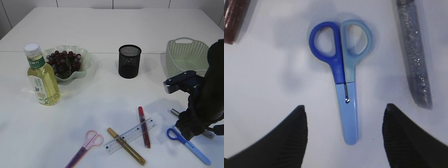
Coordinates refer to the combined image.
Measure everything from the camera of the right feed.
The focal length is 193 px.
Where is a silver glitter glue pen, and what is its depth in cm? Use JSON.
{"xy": [413, 45], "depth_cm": 16.1}
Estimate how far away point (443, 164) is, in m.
0.06
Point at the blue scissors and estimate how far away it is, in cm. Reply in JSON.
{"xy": [343, 77], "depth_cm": 17.3}
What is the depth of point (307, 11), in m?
0.16
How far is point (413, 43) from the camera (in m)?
0.16
